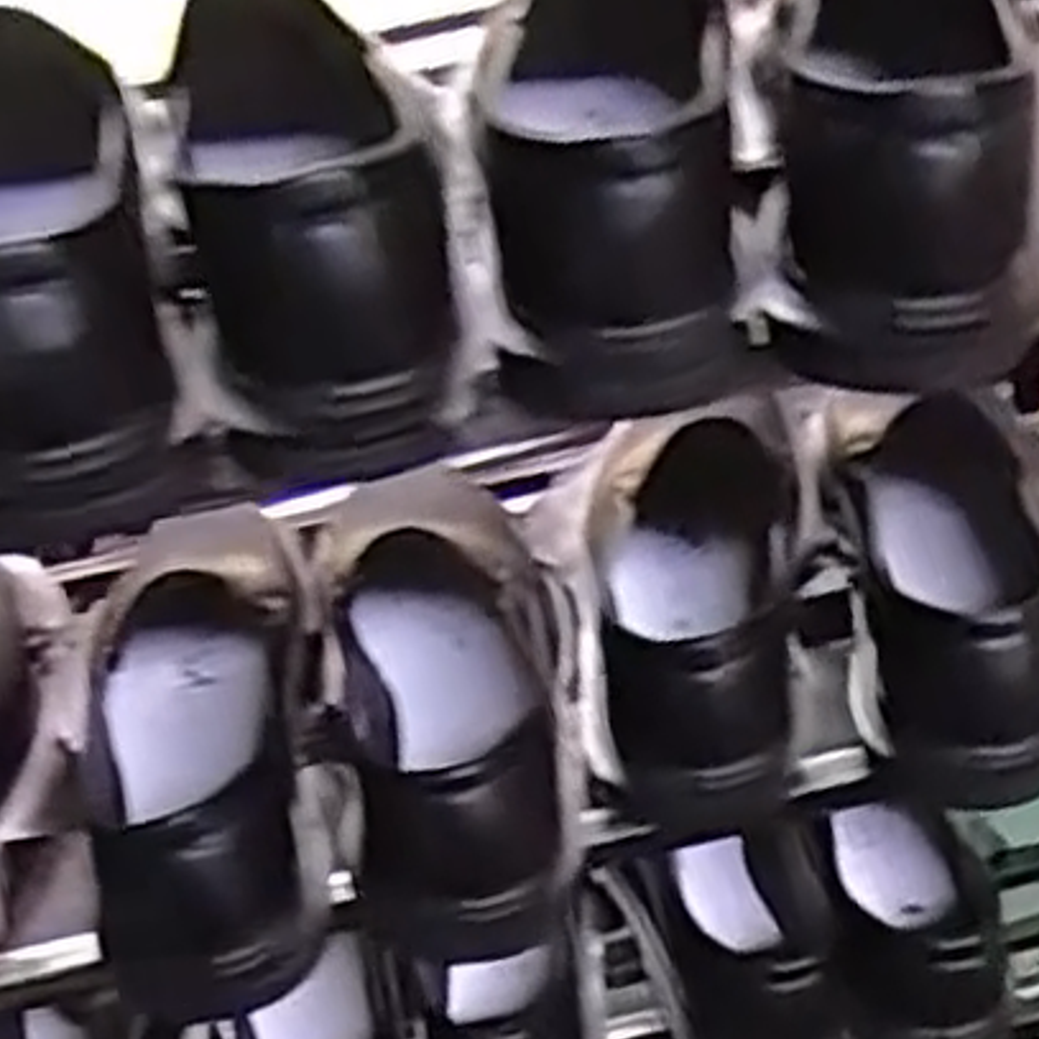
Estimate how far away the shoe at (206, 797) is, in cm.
70.1
